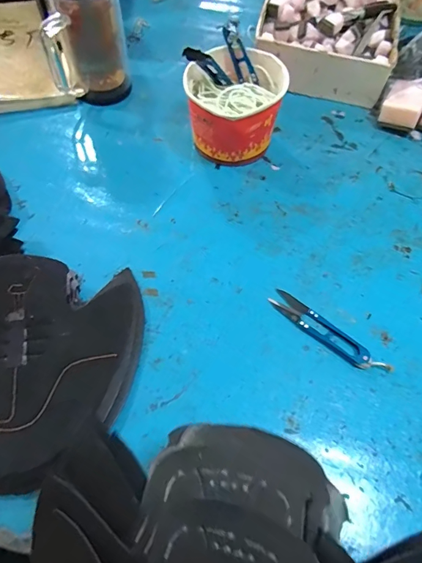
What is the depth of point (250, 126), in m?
0.44
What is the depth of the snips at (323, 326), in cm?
38.0
